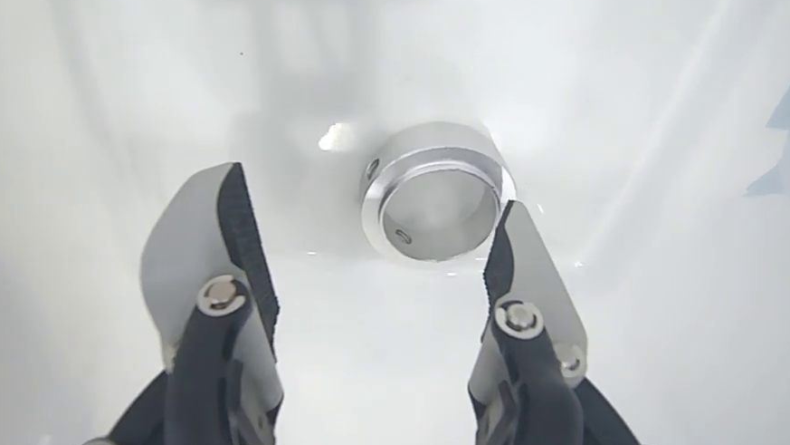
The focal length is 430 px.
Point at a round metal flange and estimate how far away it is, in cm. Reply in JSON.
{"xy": [436, 188], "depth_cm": 13.4}
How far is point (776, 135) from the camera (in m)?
0.14
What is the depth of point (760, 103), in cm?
13.1
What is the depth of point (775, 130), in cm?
13.7
